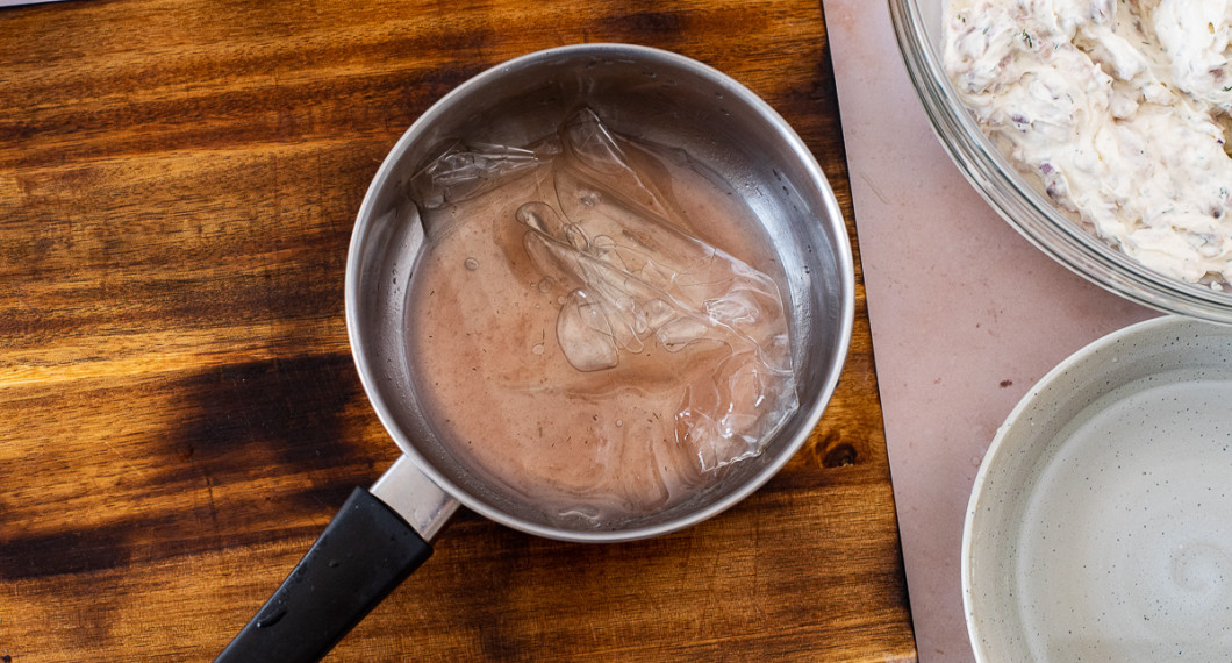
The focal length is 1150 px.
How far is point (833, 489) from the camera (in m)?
0.383
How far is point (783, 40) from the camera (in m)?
0.400
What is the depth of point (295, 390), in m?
0.380
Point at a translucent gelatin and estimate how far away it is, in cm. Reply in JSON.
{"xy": [595, 323], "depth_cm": 38.5}
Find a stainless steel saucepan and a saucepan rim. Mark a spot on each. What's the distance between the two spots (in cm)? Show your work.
Stainless steel saucepan: at (396, 247), depth: about 38.5 cm
Saucepan rim: at (374, 216), depth: about 35.5 cm
Difference across the image: about 0.7 cm
Depth difference = 38.5 - 35.5 = 3.0 cm
Distance = sqrt(difference across the image^2 + depth difference^2) = sqrt(0.7^2 + 3.0^2) = 3.1 cm
